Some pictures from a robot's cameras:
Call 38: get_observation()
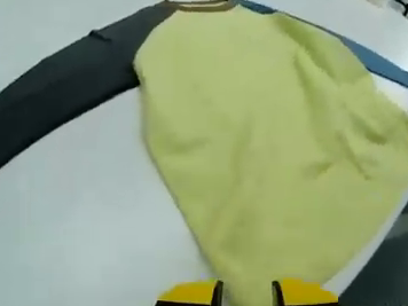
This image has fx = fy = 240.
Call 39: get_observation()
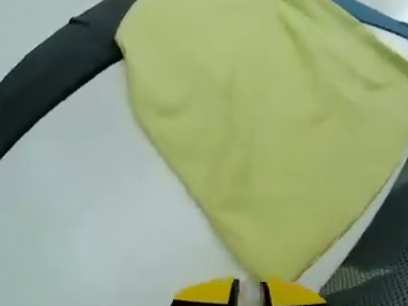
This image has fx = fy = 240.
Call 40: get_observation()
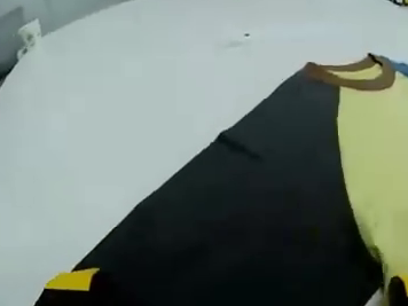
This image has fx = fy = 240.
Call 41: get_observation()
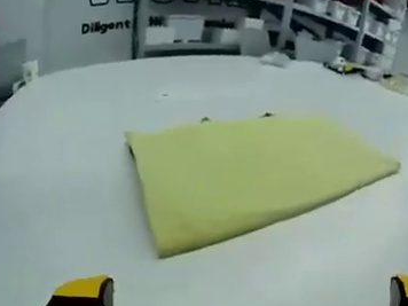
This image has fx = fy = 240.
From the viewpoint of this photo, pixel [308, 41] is 143.6 centimeters away.
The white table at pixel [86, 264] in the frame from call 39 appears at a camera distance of 13.3 centimeters.
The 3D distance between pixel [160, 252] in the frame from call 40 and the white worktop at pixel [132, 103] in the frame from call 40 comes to 15.4 centimeters.
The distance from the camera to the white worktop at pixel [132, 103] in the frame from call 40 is 23.1 centimeters.
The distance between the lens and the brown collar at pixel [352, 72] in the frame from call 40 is 23.1 centimeters.
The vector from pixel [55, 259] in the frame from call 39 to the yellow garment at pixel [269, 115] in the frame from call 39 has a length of 19.5 centimeters.
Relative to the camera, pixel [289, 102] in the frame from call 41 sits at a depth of 53.0 centimeters.
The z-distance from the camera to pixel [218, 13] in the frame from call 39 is 26.8 centimeters.
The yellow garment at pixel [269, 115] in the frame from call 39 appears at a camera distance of 19.1 centimeters.
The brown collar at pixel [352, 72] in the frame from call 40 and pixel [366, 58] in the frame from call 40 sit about 6.7 centimeters from each other.
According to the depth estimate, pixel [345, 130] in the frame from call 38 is 23.5 centimeters from the camera.
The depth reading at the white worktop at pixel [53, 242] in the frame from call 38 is 14.0 centimeters.
